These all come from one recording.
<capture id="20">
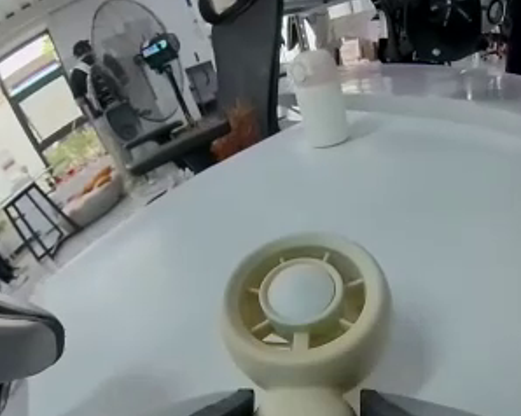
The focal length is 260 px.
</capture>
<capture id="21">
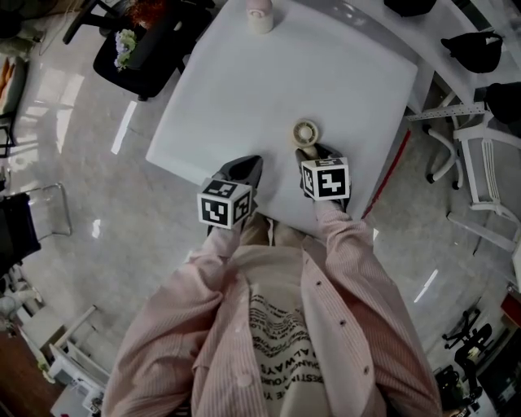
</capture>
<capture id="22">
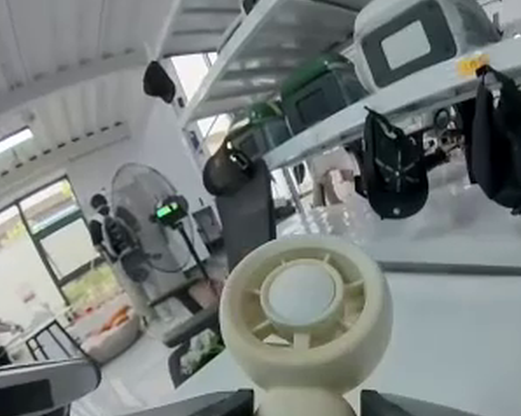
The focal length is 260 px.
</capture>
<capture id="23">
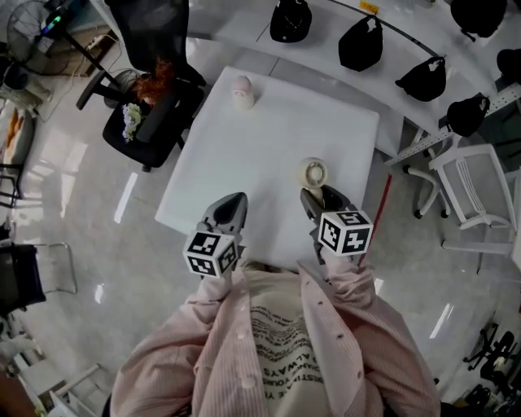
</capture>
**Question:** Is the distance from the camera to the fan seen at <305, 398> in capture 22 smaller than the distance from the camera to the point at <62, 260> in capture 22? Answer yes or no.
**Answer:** Yes.

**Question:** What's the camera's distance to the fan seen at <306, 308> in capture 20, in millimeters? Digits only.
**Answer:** 93

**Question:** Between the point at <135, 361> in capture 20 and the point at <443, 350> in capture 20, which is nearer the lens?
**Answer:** point at <443, 350> in capture 20

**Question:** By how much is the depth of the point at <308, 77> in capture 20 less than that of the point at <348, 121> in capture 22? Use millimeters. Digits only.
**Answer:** 305

